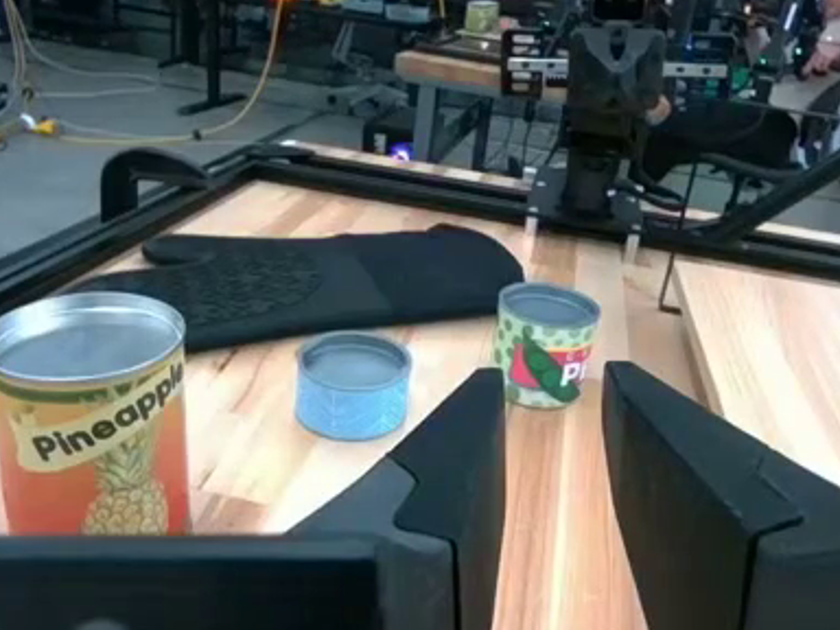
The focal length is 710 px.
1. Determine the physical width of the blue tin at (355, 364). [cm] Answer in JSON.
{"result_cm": 5.9}
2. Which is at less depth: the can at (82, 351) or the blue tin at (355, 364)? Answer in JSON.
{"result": "can"}
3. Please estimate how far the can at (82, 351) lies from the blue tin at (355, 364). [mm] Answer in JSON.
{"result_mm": 173}
